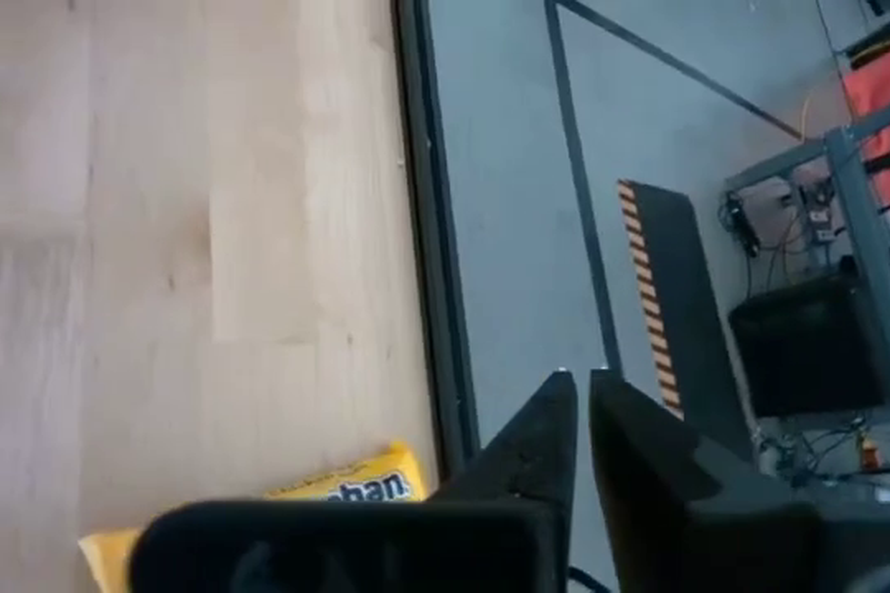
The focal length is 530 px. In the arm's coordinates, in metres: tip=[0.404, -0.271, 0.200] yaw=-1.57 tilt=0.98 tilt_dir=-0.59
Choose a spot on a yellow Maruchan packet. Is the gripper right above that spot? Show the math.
Yellow Maruchan packet: pixel (384, 478)
Spot straight below the gripper: (279, 464)
Offset right in the image ≈ 0.042 m
Offset up in the image ≈ -0.006 m
Image right, in the arm's axes = (cos(yaw), sin(yaw)) = (cos(-1.57), sin(-1.57)) = (0.001, -1.000)
Image up, in the arm's axes = (-sin(yaw), cos(yaw)) = (1.000, 0.001)
Move = offset right × image right + offset up × image up = 0.042 × (0.001, -1.000) + (-0.006) × (1.000, 0.001) = (-0.006, -0.042) m
Goal = tip + move = (0.404, -0.271) + (-0.006, -0.042) = (0.398, -0.313) m
Distance to move = √((-0.006)² + (-0.042)²) = 0.042 m
Lined up (within 0.02 m)? 0.042 ≥ 0.02, so no
